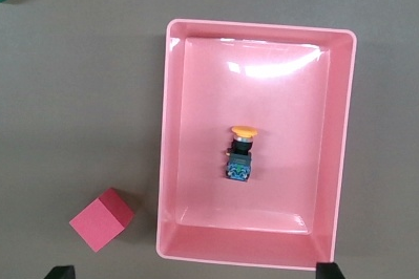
left or right of the gripper, the button seen at x=242, y=154?
Right

From where this photo was taken, how far away is the button seen at x=242, y=154? Roughly is fine.
599 mm

